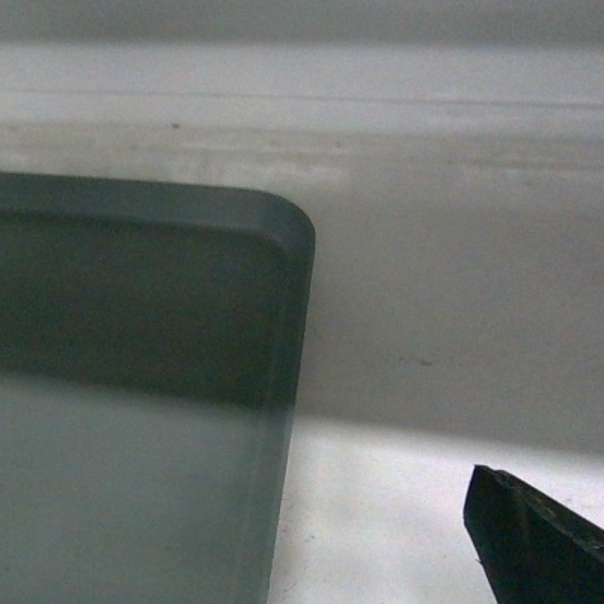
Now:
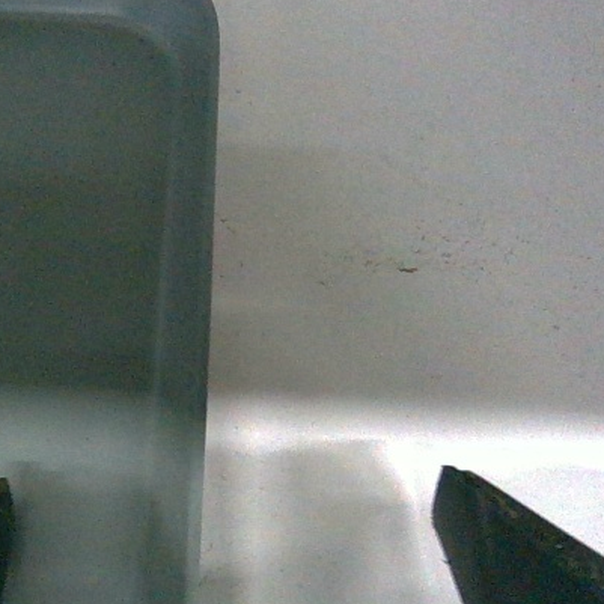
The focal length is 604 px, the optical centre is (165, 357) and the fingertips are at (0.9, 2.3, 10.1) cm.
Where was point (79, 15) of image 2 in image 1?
[233, 227]
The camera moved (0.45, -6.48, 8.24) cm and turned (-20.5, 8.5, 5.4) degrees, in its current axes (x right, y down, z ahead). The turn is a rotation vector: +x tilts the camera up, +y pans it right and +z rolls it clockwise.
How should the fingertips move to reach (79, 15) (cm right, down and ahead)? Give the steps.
Same point in image 1: (233, 227)
Lens distortion: small
Corrected for the turn = (233, 227) rotated by (20.5, -8.5, -5.4) degrees = (120, -31)
Parallax in y = -31 - 15 = -46 px
Pixels from centre = -31 - 357 = -388 px
Depth = (focal length * move down - pixels from centre * move ahead) / parallax = (604 * (-6.48) - (-388) * 8.24) / (-46) = (-3913.92 - (-3197.12)) / (-46) = -716.8 / (-46) = 15.6 cm
Right of the camera = (x - centre x) * depth / focal length = (79 - 165) * 15.6 / 604 = -2.2 cm
Down from the camera = (y - centre y) * depth / focal length = (15 - 357) * 15.6 / 604 = -8.8 cm
From the fingertips = (right, down, depth) - fingertips = (-2.2, -8.8, 15.6) - (0.9, 2.3, 10.1) = (-3.1, -11.1, 5.5) cm
Would the fingertips close on that exact spot? no
